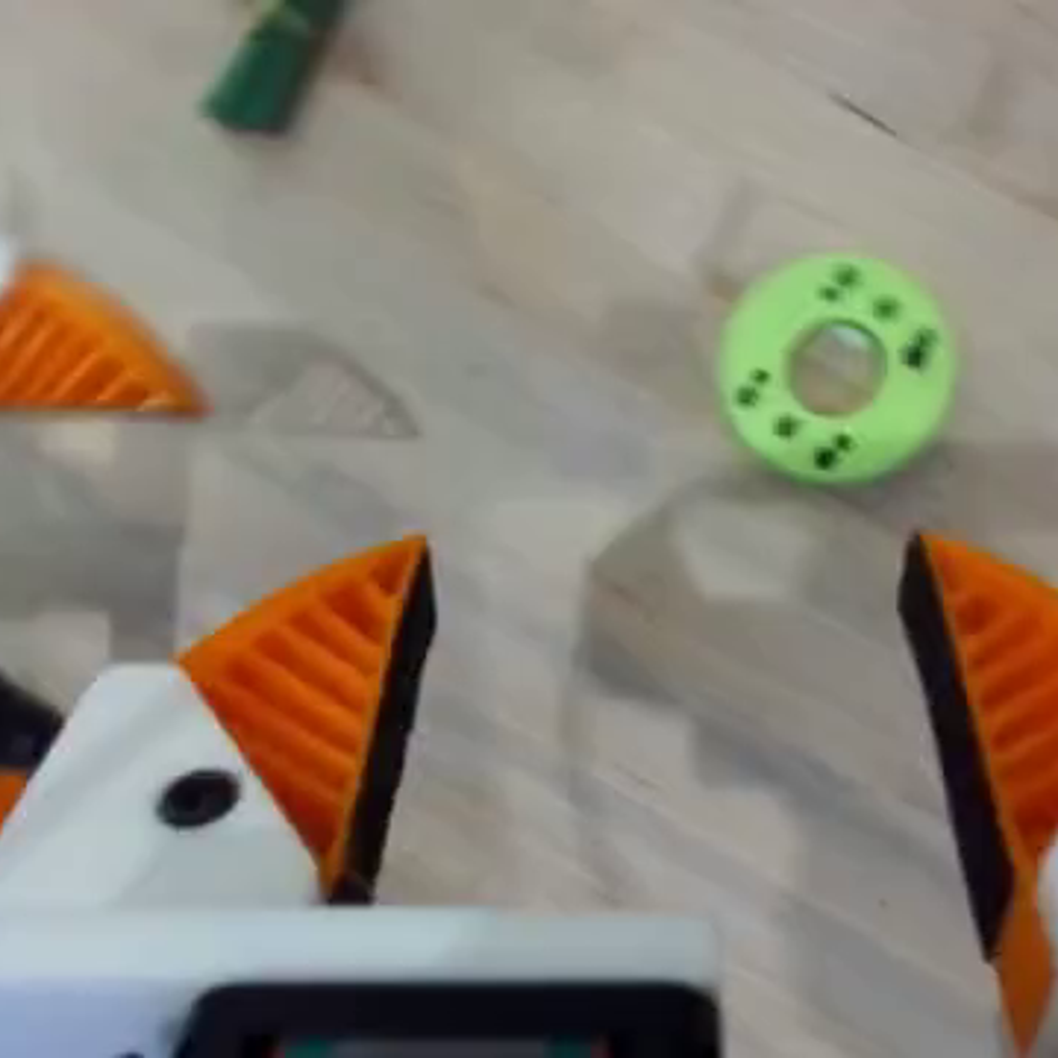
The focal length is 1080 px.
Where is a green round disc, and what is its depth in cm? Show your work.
Position in the image: (850, 292)
Opposite edges: (721, 350), (953, 388)
Size in the image = sqrt((953 - 721)^2 + (388 - 350)^2) = 235 px
Actual size: about 8.8 cm
Distance = focal length * actual size / size in the image = 1080 * 8.8 / 235 = 40.4 cm
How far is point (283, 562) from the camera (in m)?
0.448
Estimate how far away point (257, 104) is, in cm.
42.5
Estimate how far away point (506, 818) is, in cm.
44.4
